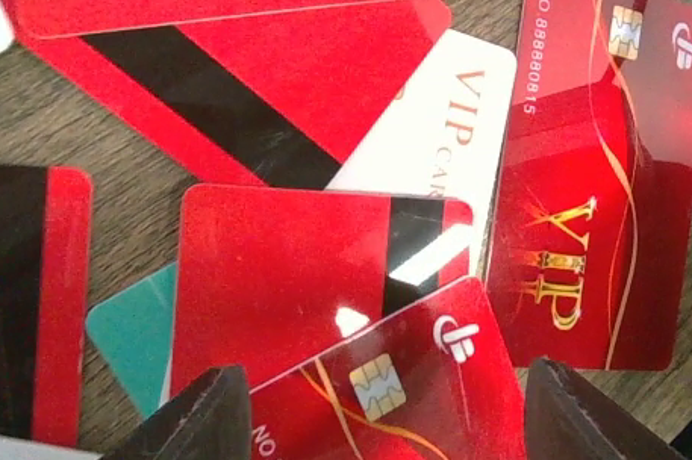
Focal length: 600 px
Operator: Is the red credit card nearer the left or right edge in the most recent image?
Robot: Right
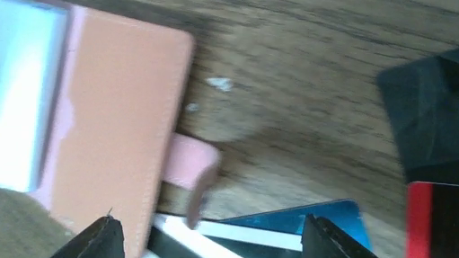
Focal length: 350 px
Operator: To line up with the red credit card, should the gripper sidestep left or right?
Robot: Right
